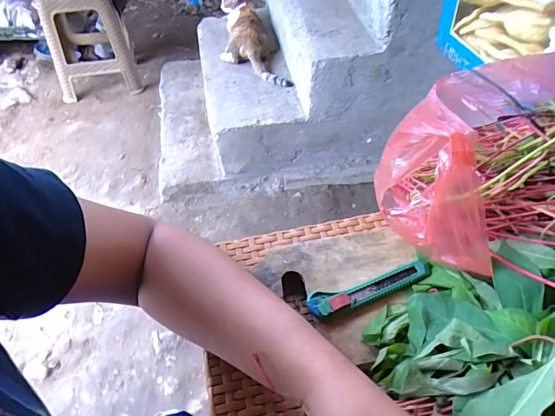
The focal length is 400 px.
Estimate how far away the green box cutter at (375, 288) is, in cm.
43.8
